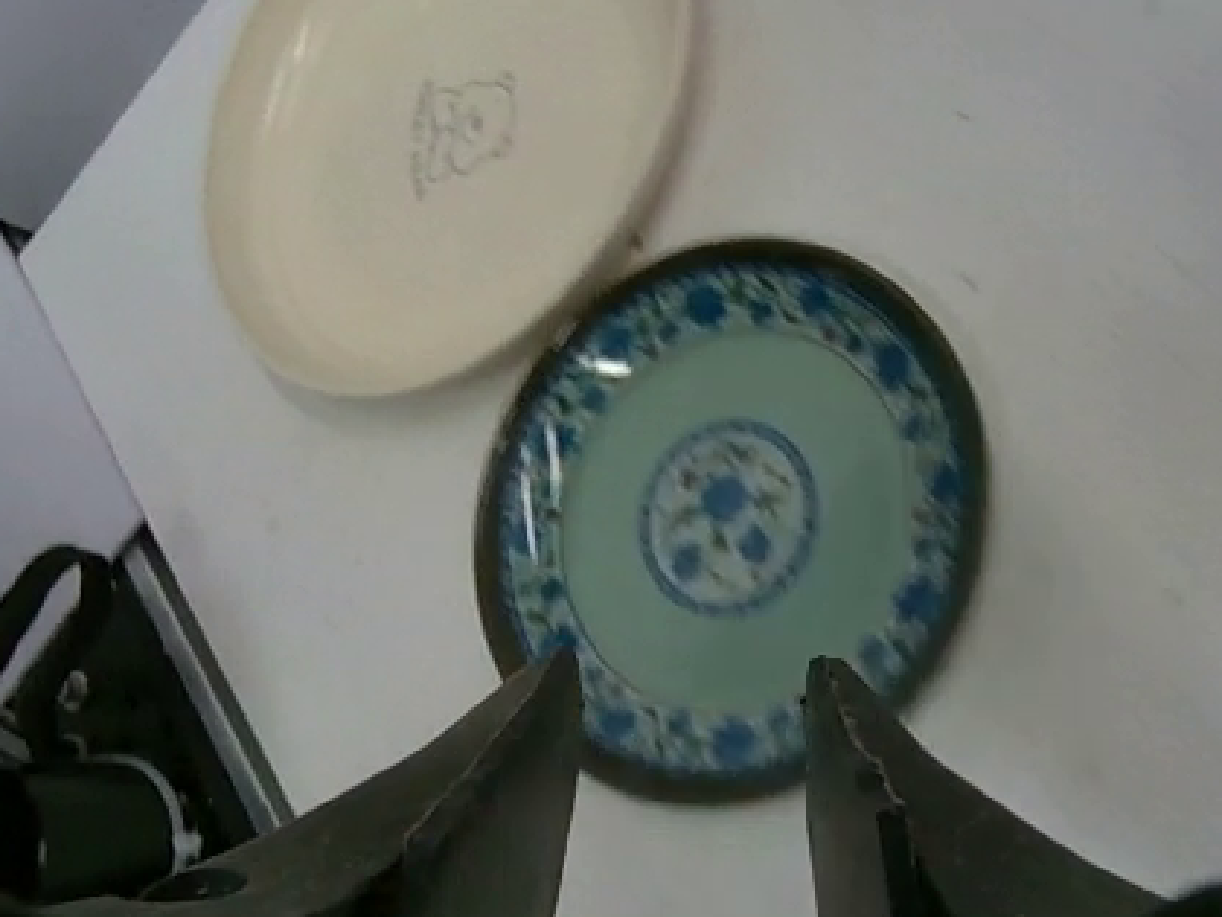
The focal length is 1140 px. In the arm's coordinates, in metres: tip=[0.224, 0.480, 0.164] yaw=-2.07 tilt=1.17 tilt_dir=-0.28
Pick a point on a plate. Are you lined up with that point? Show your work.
Plate: pixel (455, 88)
Spot straight below the gripper: (980, 753)
Offset right in the image ≈ -0.165 m
Offset up in the image ≈ 0.221 m
Image right, in the arm's axes = (cos(yaw), sin(yaw)) = (cos(-2.07), sin(-2.07)) = (-0.479, -0.878)
Image up, in the arm's axes = (-sin(yaw), cos(yaw)) = (0.878, -0.479)
Move = offset right × image right + offset up × image up = -0.165 × (-0.479, -0.878) + 0.221 × (0.878, -0.479) = (0.273, 0.039) m
New position = tip + move = (0.224, 0.480) + (0.273, 0.039) = (0.497, 0.519) m
Length of the move = √(0.273² + 0.039²) = 0.276 m
Lined up (within 0.02 m)? 0.276 ≥ 0.02, so no
